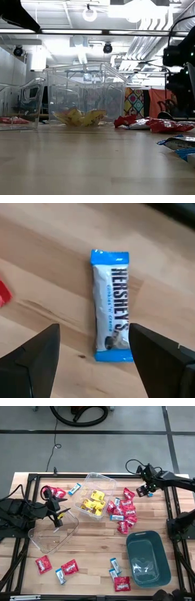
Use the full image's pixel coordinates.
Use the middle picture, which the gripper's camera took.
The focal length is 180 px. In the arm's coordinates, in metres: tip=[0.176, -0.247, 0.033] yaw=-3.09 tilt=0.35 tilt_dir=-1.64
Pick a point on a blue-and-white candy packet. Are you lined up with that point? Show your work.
Blue-and-white candy packet: pixel (112, 305)
Spot straight below the gripper: (90, 320)
Offset right in the picture ≈ 0.017 m
Offset up in the picture ≈ 0.014 m
Picture right, in the arm's axes = (cos(yaw), sin(yaw)) = (cos(-3.09), sin(-3.09)) = (-0.999, -0.052)
Picture up, in the arm's axes = (-sin(yaw), cos(yaw)) = (0.052, -0.999)
Move = offset right × picture right + offset up × picture up = 0.017 × (-0.999, -0.052) + 0.014 × (0.052, -0.999) = (-0.016, -0.015) m
Goal = tip + move = (0.176, -0.247) + (-0.016, -0.015) = (0.160, -0.262) m
Length of the move = √((-0.016)² + (-0.015)²) = 0.022 m
Lined up (within 0.02 m)? 0.022 ≥ 0.02, so no
